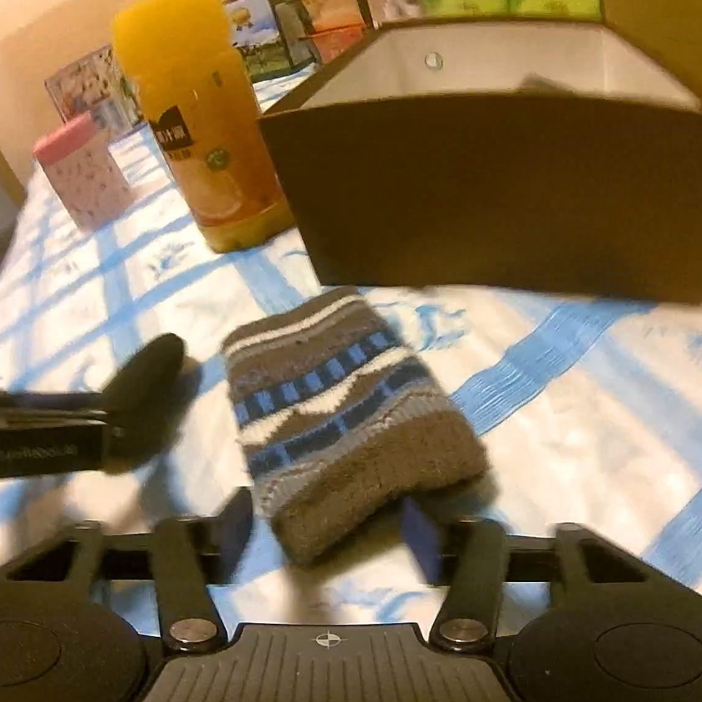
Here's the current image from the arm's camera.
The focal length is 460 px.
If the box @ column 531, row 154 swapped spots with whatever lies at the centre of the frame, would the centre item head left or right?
right
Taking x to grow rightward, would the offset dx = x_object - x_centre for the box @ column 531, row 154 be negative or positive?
positive
